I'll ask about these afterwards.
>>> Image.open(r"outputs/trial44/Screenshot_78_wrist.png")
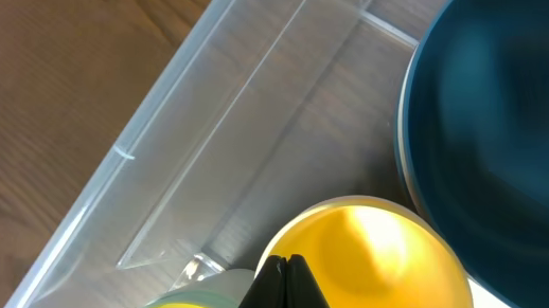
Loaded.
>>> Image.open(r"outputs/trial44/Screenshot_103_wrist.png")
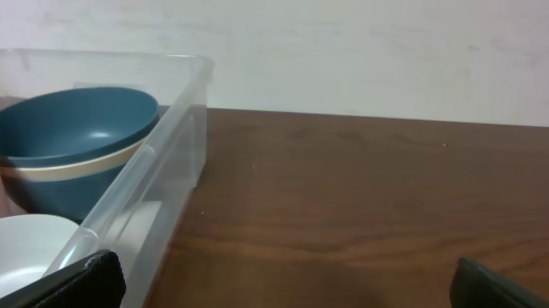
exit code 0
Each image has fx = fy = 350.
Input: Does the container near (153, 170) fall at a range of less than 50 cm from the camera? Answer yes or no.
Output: yes
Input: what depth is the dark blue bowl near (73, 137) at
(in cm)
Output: 40.5 cm
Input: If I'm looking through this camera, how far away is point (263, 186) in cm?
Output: 42.2 cm
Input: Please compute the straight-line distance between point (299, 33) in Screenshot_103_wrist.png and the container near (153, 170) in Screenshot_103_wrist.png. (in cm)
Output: 40.1 cm
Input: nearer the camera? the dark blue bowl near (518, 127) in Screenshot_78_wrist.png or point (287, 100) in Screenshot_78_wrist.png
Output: the dark blue bowl near (518, 127) in Screenshot_78_wrist.png
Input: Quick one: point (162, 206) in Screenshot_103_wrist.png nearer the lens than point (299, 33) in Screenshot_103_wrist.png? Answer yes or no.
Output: yes
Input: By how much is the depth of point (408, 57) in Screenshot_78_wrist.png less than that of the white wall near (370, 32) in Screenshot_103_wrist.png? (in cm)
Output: 31.1 cm
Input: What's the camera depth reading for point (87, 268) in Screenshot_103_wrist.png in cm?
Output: 8.1 cm
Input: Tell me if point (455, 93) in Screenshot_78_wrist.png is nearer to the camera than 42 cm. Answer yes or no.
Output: yes
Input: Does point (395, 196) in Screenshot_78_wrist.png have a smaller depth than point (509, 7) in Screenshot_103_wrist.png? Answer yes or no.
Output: yes
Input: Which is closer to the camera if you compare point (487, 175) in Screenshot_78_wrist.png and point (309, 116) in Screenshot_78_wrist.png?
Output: point (487, 175) in Screenshot_78_wrist.png
